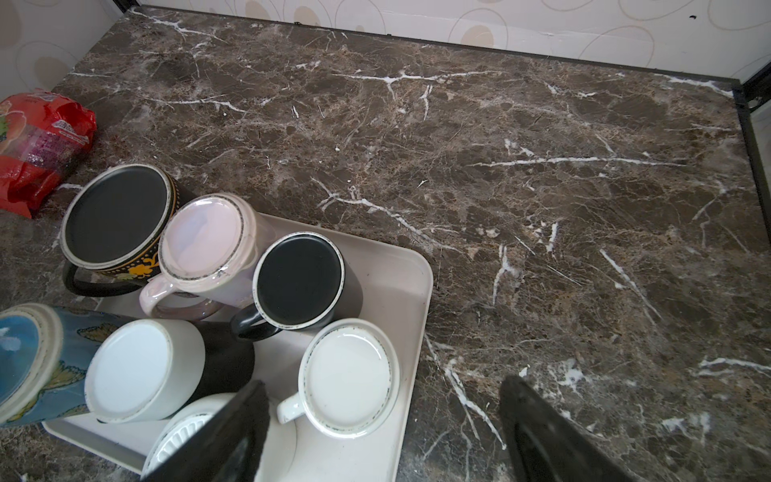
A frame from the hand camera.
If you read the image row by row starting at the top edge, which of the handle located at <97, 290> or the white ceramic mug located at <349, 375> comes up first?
the handle

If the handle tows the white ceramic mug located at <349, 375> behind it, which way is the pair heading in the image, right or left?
left

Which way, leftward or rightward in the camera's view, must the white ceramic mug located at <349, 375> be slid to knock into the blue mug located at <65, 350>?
leftward

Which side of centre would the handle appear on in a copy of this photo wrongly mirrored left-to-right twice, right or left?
left

